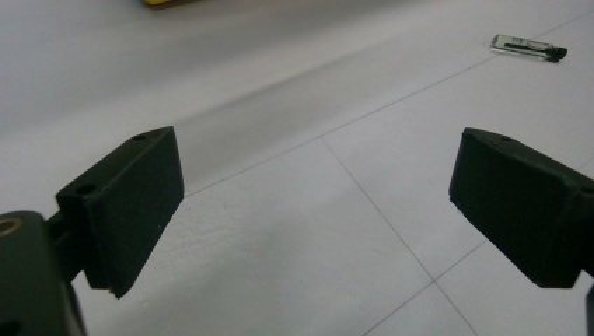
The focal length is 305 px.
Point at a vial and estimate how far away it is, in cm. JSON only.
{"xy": [527, 46], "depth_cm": 23.1}
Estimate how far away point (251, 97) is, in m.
0.184
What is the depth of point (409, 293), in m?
0.133
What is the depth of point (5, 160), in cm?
14.8
